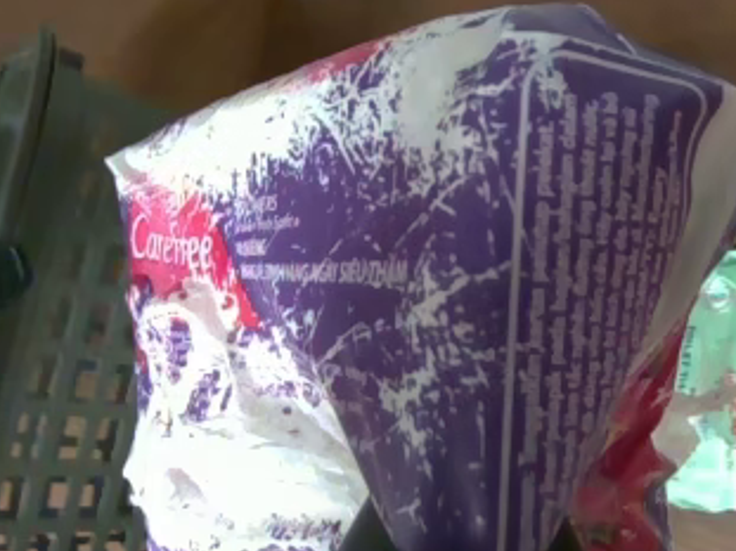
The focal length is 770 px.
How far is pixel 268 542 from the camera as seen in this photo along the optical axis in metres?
0.124

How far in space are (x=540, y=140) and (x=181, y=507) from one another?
0.102 meters

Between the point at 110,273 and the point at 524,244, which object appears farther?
the point at 110,273

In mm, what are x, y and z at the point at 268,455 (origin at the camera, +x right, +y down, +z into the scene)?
(-15, 28, 122)

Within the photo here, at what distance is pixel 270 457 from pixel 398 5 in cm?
62.7

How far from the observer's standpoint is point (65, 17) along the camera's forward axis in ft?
2.782

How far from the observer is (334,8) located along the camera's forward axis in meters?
0.798

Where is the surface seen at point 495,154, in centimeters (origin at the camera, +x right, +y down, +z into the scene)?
(1.1, -1.1, 6.6)

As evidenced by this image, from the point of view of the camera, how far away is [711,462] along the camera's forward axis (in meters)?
0.313

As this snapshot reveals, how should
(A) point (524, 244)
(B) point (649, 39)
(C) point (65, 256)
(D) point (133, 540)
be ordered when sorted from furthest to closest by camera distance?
1. (D) point (133, 540)
2. (C) point (65, 256)
3. (B) point (649, 39)
4. (A) point (524, 244)

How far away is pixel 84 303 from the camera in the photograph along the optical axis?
478mm

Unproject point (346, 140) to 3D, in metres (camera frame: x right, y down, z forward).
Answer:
(-0.002, -0.015, 0.085)

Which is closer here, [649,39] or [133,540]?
[649,39]

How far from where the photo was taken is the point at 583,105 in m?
0.065

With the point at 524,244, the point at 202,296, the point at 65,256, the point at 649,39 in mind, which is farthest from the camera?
the point at 65,256

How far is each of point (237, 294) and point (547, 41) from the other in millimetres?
66

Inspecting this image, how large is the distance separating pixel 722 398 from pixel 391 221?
0.931ft

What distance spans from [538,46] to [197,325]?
8.4cm

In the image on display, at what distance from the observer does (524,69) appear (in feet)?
0.219

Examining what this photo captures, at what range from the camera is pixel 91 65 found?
2.849 feet

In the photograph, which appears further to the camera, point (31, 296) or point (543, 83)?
point (31, 296)

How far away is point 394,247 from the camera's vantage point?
7.6 cm

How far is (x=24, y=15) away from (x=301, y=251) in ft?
2.828
